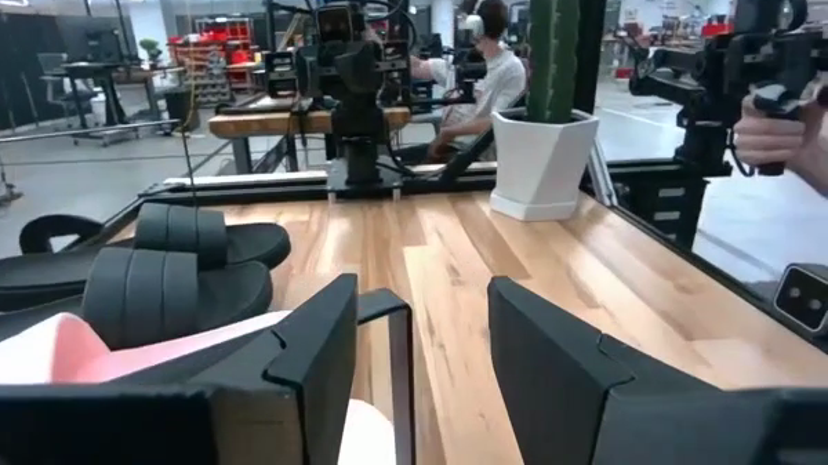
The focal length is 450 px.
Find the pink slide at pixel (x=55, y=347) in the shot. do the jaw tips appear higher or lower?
In the shot, the jaw tips appear higher than the pink slide at pixel (x=55, y=347).
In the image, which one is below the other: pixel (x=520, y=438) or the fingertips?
Pixel (x=520, y=438) appears below the fingertips in the image.
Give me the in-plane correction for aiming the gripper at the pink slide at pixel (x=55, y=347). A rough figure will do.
I'd say 179 millimetres left and 81 millimetres down.
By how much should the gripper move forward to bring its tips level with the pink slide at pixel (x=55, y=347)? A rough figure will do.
92 millimetres along the approach axis.
